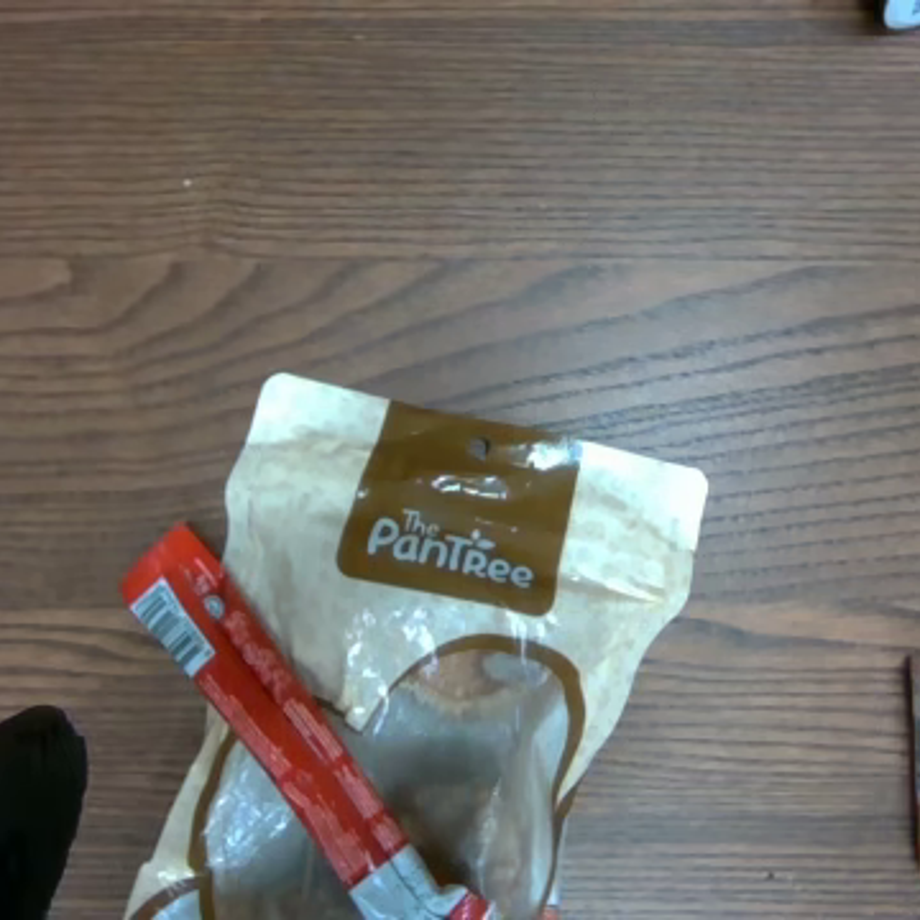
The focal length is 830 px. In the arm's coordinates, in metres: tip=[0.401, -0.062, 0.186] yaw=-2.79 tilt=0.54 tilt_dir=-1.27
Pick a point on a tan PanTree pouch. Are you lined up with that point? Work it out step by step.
Tan PanTree pouch: at (458, 560)
Spot straight below the gripper: (490, 617)
Offset right in the picture ≈ -0.010 m
Offset up in the picture ≈ 0.016 m
Picture right, in the arm's axes = (cos(yaw), sin(yaw)) = (cos(-2.79), sin(-2.79)) = (-0.939, -0.344)
Picture up, in the arm's axes = (-sin(yaw), cos(yaw)) = (0.344, -0.939)
Move = offset right × picture right + offset up × picture up = -0.010 × (-0.939, -0.344) + 0.016 × (0.344, -0.939) = (0.015, -0.012) m
Target = tip + move = (0.401, -0.062) + (0.015, -0.012) = (0.416, -0.074) m
Length of the move = √(0.015² + (-0.012)²) = 0.019 m
Lined up (within 0.02 m)? 0.019 < 0.02, so yes
